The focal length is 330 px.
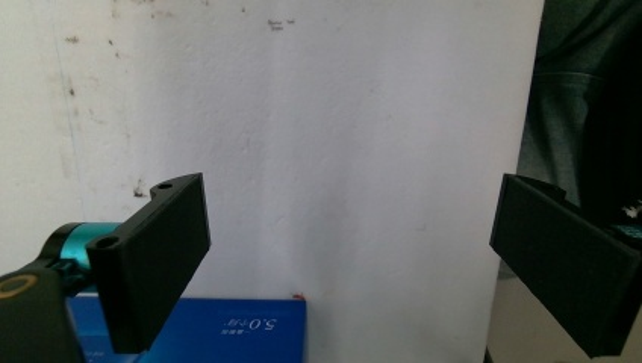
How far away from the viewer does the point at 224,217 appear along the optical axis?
23.3 centimetres

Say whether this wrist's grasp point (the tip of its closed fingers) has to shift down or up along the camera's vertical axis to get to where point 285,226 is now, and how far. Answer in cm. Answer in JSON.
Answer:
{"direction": "down", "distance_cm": 2.4}

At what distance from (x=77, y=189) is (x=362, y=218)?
20.1 centimetres

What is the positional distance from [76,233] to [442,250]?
22.1 centimetres

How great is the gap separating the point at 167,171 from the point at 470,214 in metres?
0.214

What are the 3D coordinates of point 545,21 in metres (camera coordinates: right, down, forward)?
(0.219, -0.156, 0.318)

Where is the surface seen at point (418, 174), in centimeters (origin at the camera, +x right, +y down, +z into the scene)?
(6.7, -0.5, 22.6)

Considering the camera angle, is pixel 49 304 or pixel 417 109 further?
pixel 417 109

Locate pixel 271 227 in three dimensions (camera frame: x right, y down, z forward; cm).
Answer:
(-3.5, 3.3, 23.5)

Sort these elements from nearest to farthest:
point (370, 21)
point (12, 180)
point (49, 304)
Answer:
point (49, 304)
point (370, 21)
point (12, 180)

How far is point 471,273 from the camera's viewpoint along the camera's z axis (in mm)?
243

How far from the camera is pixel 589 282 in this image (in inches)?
2.67

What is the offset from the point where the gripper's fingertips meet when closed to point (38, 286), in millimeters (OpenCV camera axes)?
(-63, 12, -52)

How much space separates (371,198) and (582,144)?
0.813 ft

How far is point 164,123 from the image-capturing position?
21.7cm

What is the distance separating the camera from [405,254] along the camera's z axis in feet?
0.787

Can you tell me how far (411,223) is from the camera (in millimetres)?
234

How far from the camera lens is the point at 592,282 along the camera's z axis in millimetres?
67

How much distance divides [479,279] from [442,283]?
0.027 meters

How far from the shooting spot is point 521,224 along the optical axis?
0.294 feet

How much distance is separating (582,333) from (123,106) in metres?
0.249

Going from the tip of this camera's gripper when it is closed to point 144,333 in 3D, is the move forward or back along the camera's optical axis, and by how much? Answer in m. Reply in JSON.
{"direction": "back", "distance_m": 0.044}

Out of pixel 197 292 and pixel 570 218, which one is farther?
pixel 197 292

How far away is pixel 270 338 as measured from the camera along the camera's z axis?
20.7 centimetres

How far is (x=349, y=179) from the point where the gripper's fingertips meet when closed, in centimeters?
11.3

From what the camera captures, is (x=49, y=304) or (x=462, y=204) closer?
(x=49, y=304)

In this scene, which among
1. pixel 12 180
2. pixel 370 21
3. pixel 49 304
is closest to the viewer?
pixel 49 304
